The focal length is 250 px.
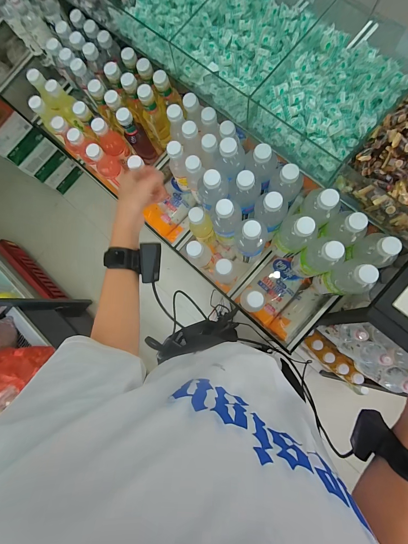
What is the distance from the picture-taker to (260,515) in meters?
0.180

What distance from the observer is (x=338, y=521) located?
0.216 m

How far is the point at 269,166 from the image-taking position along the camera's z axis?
2.002 ft

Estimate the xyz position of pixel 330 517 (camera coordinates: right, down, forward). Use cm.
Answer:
(10.7, 20.6, 21.4)

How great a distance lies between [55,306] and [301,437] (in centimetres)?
139.9

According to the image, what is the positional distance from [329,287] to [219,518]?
564 millimetres

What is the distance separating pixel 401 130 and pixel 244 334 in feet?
2.992

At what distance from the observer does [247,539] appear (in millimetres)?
161

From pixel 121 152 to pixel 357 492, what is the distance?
36.81 inches

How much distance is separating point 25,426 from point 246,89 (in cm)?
68.3

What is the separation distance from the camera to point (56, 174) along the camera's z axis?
1694 mm

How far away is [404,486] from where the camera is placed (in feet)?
1.121

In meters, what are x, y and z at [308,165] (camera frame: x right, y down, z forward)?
(0.238, -0.242, 0.581)

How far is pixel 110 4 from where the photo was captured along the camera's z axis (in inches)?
25.57

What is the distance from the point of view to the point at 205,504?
0.562 ft

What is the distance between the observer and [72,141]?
693mm

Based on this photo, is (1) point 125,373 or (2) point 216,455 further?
(1) point 125,373

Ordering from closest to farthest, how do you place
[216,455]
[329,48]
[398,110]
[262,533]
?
[262,533]
[216,455]
[398,110]
[329,48]

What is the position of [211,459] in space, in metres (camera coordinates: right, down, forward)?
(0.006, 0.153, 0.207)

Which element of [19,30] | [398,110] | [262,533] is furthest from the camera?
[19,30]

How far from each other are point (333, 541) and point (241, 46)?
0.877m

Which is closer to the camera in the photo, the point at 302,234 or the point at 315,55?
the point at 302,234

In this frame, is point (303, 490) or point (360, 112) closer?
point (303, 490)
